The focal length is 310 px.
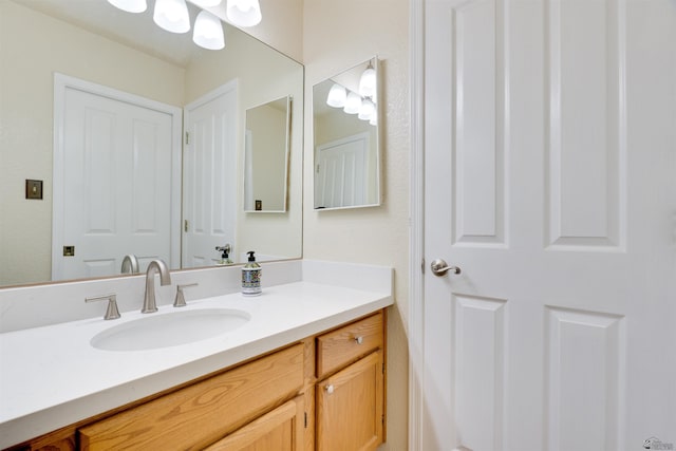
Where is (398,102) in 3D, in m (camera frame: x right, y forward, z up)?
(0.26, 1.32, 0.52)

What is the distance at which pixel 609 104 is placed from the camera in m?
0.87

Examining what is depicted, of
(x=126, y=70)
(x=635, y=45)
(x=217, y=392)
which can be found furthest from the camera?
(x=126, y=70)

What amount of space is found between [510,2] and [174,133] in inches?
50.2

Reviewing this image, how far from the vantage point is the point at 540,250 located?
3.18 feet

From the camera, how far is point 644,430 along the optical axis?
815 millimetres

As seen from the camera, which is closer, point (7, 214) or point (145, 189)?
point (7, 214)

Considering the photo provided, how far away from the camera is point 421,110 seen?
1.22 m

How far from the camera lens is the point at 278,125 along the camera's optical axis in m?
1.64

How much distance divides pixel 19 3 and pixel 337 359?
1412mm

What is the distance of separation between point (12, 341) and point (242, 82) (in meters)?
1.21

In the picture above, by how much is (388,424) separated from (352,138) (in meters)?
1.25

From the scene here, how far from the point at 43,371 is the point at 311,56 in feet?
5.43

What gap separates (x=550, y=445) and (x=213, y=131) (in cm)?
164

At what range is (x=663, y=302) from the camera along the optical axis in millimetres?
794

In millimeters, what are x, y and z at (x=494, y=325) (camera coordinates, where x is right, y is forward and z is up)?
(530, 1051, -339)

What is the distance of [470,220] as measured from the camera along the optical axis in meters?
1.11

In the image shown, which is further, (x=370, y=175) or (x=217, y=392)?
(x=370, y=175)

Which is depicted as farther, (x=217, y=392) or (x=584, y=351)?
(x=584, y=351)

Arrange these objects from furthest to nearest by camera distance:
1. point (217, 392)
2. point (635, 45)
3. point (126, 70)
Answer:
point (126, 70) → point (635, 45) → point (217, 392)

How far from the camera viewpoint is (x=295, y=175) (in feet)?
5.57

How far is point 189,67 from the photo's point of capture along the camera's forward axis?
4.09 feet

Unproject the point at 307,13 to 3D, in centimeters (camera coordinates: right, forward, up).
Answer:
(-16, 168, 115)
